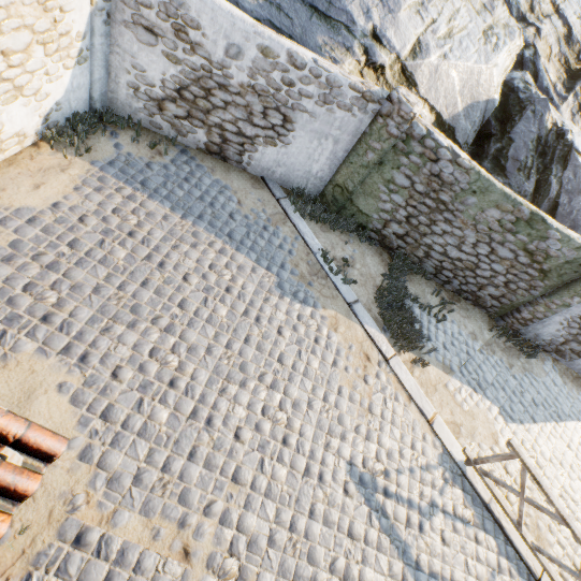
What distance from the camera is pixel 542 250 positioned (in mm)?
8089

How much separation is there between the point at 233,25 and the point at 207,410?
664 centimetres

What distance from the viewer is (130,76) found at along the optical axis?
22.6ft

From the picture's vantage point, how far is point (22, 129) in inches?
231

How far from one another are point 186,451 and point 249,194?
5609mm

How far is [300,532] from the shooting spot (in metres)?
5.03

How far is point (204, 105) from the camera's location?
7.27 meters

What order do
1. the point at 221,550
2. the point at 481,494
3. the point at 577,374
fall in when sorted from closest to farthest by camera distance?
1. the point at 221,550
2. the point at 481,494
3. the point at 577,374

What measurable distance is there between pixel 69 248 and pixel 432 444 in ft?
24.6

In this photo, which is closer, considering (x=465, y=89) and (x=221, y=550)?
(x=221, y=550)

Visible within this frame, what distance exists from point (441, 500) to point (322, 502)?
2.49 meters

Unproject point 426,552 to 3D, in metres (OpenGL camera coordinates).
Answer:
(2.22, -4.26, -5.69)

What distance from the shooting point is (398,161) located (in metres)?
7.61

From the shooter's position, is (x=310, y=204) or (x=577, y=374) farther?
(x=577, y=374)

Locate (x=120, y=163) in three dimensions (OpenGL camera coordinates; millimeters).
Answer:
(-3434, 2575, -6931)

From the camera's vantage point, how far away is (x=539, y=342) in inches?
400

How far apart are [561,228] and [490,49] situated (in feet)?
16.7

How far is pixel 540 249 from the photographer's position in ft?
26.5

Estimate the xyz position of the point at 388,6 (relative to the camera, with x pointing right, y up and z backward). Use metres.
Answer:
(2.17, 6.28, -7.41)

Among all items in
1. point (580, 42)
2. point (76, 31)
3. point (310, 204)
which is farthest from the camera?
point (580, 42)

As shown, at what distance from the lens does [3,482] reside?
166 centimetres

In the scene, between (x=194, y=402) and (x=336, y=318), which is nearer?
(x=194, y=402)

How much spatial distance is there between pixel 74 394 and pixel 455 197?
323 inches
